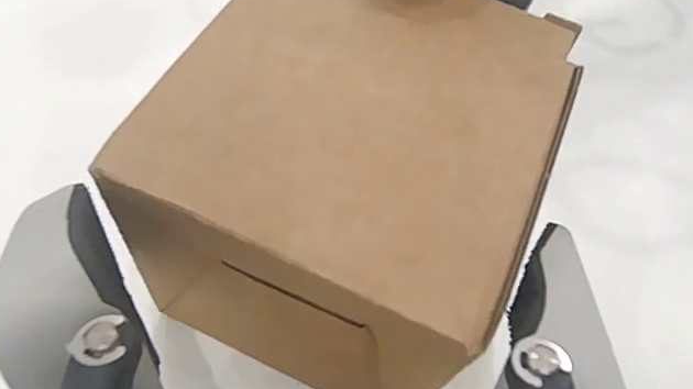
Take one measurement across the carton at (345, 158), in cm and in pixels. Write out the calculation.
Real size ≈ 8.2 cm
Opposite edges: (168, 70), (525, 248)
Size in the image = √((525 − 168)² + (248 − 70)²) = 399 px
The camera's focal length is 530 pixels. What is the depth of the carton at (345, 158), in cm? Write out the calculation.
Depth = focal length × real size / size in the image = 530 × 8.2 / 399 = 10.9 cm
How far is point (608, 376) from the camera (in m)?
0.09
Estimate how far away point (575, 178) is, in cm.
20.7
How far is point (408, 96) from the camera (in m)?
0.11
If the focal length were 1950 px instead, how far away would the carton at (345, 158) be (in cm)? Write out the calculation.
Depth = focal length × real size / size in the image = 1950 × 8.2 / 399 = 40.1 cm
